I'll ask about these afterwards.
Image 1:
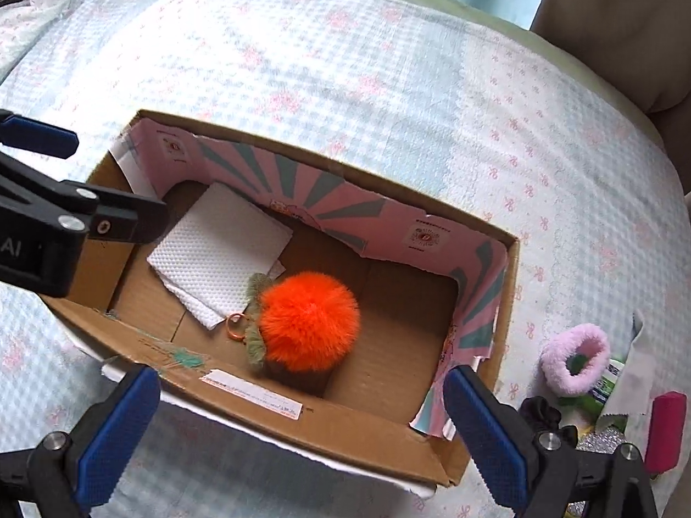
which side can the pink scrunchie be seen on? right
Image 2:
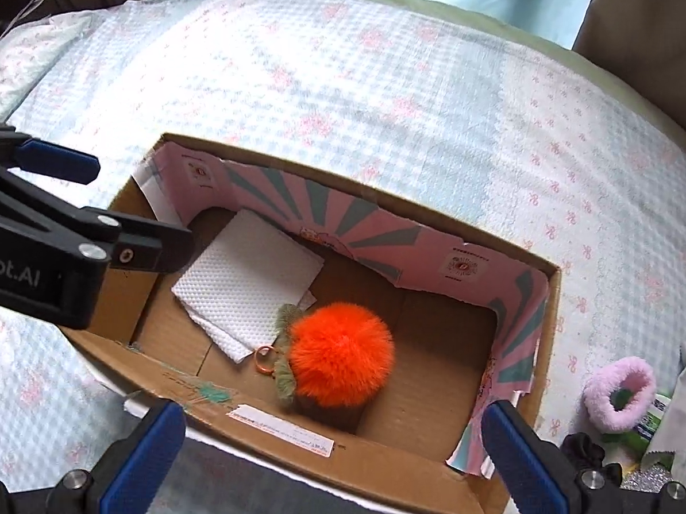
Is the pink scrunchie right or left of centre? right
